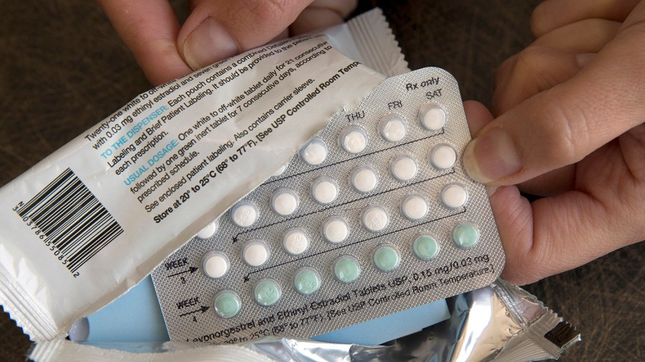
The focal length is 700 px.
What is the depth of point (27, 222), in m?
0.174
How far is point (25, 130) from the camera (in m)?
0.236
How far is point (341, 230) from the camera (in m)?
0.188
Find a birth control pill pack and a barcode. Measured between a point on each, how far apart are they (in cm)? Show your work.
Birth control pill pack: at (344, 226), depth ≈ 18.8 cm
Barcode: at (72, 218), depth ≈ 17.5 cm
Offset in the image plane ≈ 6.9 cm
Depth offset = 18.8 - 17.5 = 1.3 cm
Total distance = √(offset in the image plane² + depth offset²) = √(6.9² + 1.3²) = 7.0 cm
